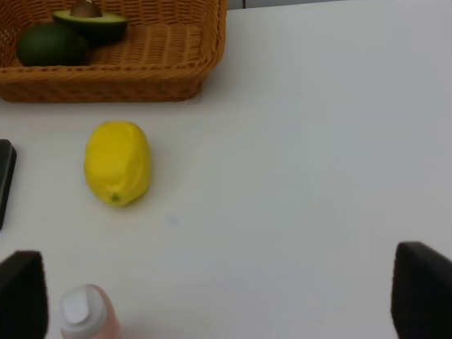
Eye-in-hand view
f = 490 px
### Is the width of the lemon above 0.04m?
yes

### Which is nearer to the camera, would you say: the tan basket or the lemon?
the lemon

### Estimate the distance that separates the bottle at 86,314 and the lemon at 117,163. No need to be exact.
~0.17m

